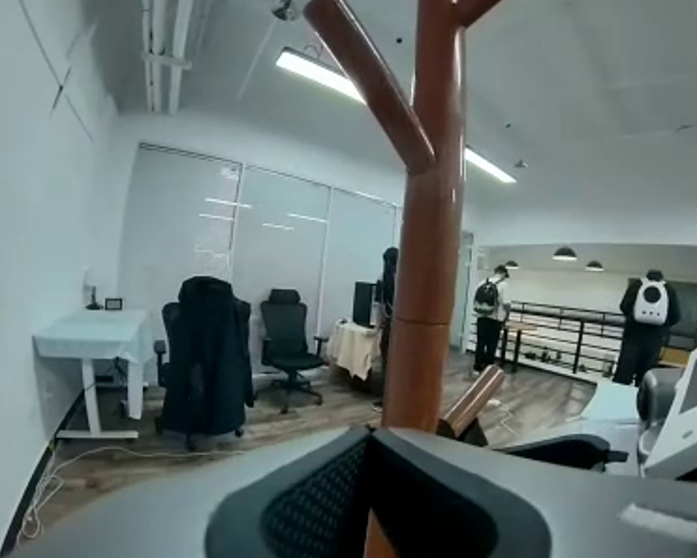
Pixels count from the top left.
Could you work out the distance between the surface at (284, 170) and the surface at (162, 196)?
127 cm.
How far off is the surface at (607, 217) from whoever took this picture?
316 cm.
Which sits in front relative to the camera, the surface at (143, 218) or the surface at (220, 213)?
The surface at (143, 218).
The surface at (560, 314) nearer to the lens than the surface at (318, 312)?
No.
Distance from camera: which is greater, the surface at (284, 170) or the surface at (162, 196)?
The surface at (284, 170).
